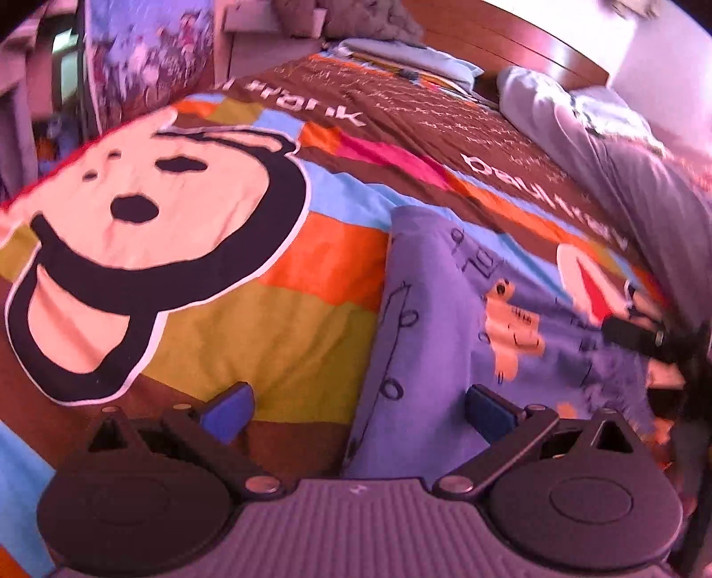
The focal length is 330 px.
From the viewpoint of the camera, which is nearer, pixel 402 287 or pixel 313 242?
pixel 402 287

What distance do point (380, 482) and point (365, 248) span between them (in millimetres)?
198

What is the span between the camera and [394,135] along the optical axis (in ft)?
1.49

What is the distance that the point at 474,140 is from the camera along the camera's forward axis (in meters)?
0.59

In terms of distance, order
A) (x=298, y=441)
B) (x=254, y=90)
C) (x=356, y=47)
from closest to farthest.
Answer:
(x=298, y=441) → (x=254, y=90) → (x=356, y=47)

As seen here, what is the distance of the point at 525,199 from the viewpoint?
441mm

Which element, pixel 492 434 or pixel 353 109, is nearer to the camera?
pixel 492 434

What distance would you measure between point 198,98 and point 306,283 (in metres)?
0.39

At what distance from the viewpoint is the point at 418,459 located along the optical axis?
0.383 feet

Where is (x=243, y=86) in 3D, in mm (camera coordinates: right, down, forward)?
(-191, -366, 428)

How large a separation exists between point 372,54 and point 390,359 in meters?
1.43

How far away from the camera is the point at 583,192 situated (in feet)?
2.05

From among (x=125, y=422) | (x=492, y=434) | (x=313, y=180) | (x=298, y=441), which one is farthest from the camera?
(x=313, y=180)

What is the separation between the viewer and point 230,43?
3.347ft

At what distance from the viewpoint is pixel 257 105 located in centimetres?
39.5

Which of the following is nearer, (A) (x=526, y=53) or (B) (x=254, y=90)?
(B) (x=254, y=90)

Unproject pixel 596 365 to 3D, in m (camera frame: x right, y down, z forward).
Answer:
(0.155, 0.037, 0.174)

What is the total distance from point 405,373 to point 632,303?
1.395 feet

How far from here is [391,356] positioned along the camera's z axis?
0.467 ft

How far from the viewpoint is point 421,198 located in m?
0.33

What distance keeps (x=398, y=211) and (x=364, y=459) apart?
0.19 m

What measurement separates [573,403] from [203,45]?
1256 mm

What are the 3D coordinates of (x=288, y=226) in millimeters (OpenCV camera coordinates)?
(-52, -60, 231)
